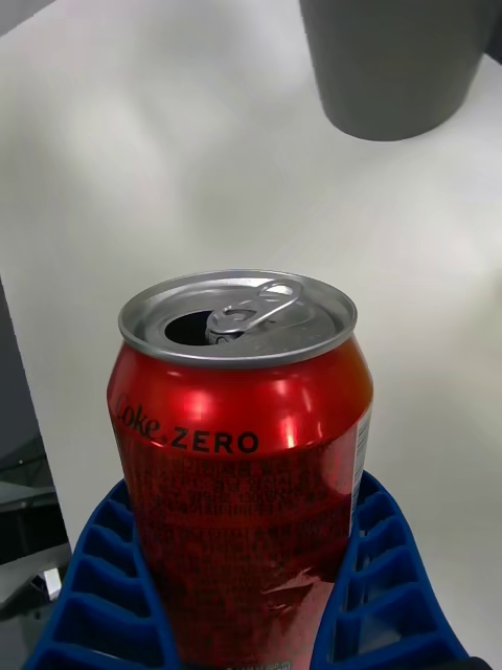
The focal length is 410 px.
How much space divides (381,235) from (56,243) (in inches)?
15.53

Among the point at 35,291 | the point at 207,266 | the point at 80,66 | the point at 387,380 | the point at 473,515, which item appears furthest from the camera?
the point at 80,66

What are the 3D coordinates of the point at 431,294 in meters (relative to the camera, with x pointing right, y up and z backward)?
(0.171, 0.040, -0.379)

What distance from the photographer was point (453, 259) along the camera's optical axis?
0.385 meters

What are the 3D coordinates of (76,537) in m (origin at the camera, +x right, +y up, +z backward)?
(-0.159, -0.186, -0.381)

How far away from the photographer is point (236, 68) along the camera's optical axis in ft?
1.835

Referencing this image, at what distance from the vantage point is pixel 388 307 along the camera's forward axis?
1.263ft

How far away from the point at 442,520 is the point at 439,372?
0.391 ft

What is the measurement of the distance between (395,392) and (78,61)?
0.705 meters

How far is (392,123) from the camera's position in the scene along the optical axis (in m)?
0.413

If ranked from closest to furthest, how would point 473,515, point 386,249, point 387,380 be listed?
point 473,515 → point 387,380 → point 386,249

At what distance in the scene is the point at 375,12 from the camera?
30.9 centimetres

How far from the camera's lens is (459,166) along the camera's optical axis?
0.414 m

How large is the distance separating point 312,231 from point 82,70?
0.502 m

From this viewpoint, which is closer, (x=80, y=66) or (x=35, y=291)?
(x=35, y=291)

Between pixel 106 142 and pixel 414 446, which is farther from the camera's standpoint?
pixel 106 142

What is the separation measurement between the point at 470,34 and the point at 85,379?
476mm

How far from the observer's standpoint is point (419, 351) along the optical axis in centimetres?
36.3

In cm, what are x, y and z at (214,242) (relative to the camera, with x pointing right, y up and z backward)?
(-3.5, 10.7, -46.0)

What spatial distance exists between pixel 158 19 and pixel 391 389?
67.8 centimetres

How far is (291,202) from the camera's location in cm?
45.6

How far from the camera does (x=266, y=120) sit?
509mm

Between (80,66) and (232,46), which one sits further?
(80,66)
